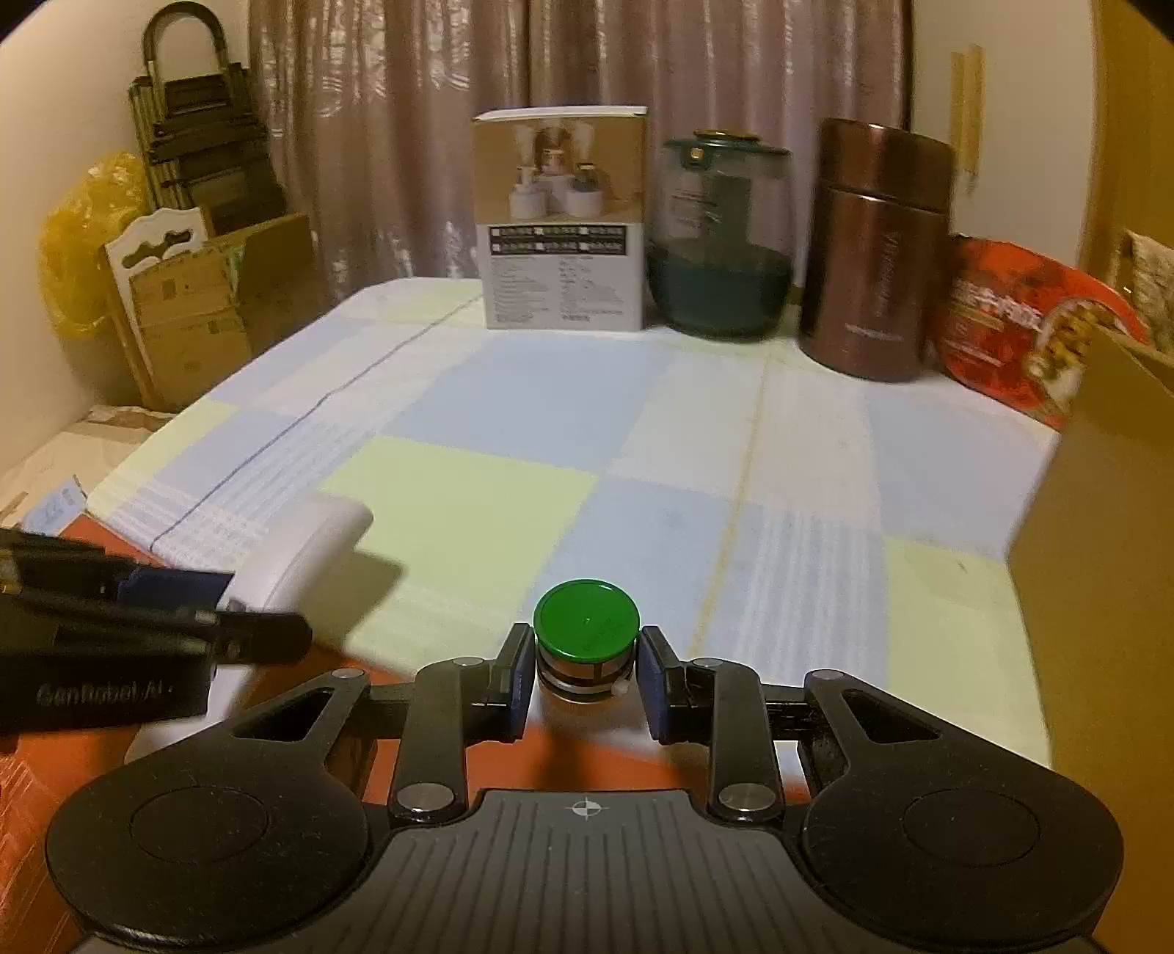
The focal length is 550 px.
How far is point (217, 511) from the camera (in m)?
0.268
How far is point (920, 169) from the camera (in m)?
0.272
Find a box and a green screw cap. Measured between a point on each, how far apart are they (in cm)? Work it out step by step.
Box: pixel (556, 177), depth ≈ 35.6 cm
Green screw cap: pixel (585, 621), depth ≈ 13.6 cm
Gap across the image ≈ 27.5 cm
Depth gap = 35.6 - 13.6 = 22.0 cm
Distance = sqrt(gap across the image^2 + depth gap^2) = sqrt(27.5^2 + 22.0^2) = 35.2 cm
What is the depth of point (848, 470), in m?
0.281
